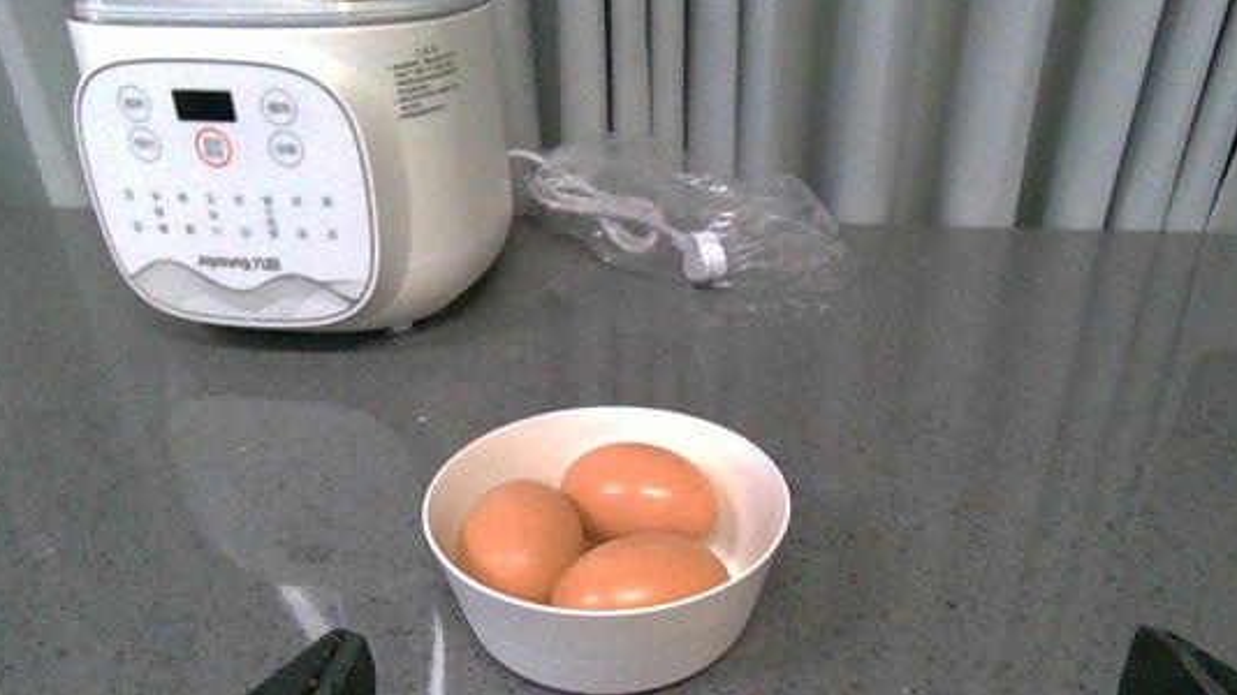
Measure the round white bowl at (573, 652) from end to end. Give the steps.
Actual span ≈ 11.0 cm
Endpoints: (432, 550), (774, 550)
Span in the image = 774 - 432 = 342 px
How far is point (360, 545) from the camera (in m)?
0.36
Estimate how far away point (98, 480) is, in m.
0.40
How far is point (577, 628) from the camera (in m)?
0.26
